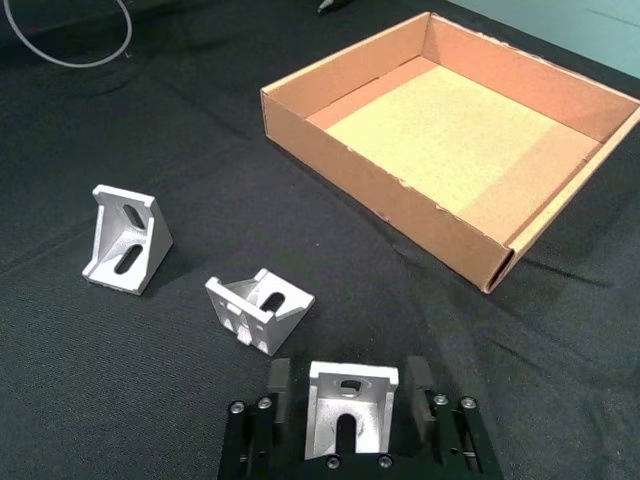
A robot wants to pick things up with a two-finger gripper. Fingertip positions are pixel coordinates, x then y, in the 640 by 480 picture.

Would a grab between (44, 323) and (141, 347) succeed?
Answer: No

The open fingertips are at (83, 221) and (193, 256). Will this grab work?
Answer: Yes

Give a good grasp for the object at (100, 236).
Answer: [[83, 240], [172, 263]]

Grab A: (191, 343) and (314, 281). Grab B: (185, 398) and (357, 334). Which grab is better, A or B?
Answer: A

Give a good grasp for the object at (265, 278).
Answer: [[221, 278], [311, 335]]

